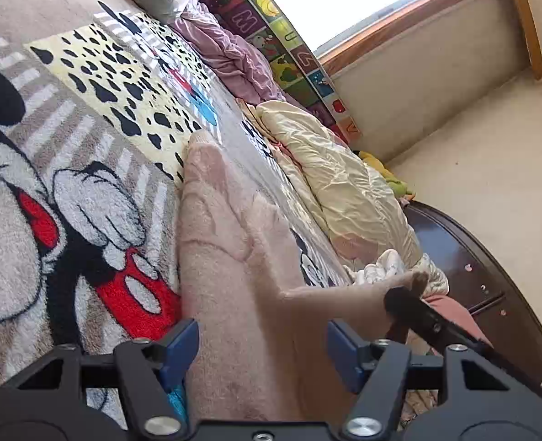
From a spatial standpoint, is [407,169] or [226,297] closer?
[226,297]

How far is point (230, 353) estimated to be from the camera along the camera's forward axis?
8.52 inches

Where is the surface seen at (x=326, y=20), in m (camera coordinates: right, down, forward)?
(0.311, -1.130, 1.662)

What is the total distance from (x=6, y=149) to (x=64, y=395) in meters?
0.167

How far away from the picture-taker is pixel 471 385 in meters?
0.073

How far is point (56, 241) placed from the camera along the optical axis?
0.157 metres

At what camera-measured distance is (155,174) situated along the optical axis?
1.002 ft

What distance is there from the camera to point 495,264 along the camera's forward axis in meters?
1.230

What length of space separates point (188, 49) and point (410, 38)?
4.451ft

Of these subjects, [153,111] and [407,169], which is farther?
[407,169]

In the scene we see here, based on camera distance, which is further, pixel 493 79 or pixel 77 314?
pixel 493 79

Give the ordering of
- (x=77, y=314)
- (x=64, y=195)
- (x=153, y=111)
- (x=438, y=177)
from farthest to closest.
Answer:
(x=438, y=177)
(x=153, y=111)
(x=64, y=195)
(x=77, y=314)

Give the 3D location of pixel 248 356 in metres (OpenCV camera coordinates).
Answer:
(-0.016, 0.099, 0.233)

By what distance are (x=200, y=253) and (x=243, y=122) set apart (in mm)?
804

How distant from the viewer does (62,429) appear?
4.8 cm

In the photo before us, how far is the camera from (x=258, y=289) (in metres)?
0.305

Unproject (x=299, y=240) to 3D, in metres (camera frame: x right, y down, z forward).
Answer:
(0.053, 0.037, 0.640)

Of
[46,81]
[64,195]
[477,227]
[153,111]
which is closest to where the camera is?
[64,195]

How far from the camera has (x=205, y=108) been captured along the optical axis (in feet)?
2.196

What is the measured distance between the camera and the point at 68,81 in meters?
0.259

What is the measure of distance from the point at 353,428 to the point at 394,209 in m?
1.193

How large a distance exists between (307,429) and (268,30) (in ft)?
5.737

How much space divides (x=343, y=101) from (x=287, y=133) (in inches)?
34.90
